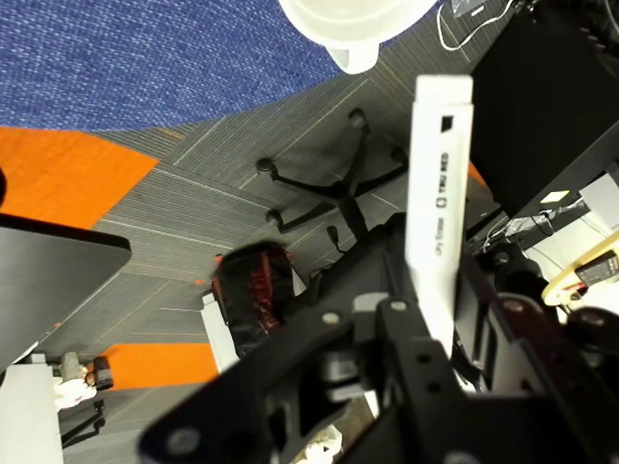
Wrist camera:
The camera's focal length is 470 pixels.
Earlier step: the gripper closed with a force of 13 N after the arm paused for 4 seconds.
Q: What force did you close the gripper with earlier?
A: 13 N
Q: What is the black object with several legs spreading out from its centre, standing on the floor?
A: A swivel chair base
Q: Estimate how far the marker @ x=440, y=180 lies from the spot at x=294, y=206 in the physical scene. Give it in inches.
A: 75 inches
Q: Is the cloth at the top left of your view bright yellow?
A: No, it is blue.
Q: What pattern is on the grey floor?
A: Thin lines or stripes
